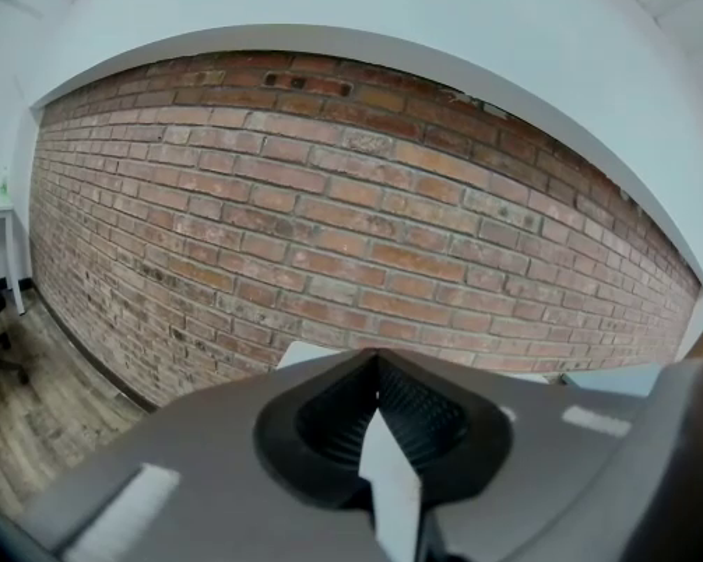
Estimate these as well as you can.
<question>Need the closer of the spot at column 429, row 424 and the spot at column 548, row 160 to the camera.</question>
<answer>The spot at column 429, row 424.</answer>
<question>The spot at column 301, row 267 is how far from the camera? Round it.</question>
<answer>49 cm.</answer>
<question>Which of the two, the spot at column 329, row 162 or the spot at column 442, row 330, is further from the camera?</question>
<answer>The spot at column 442, row 330.</answer>
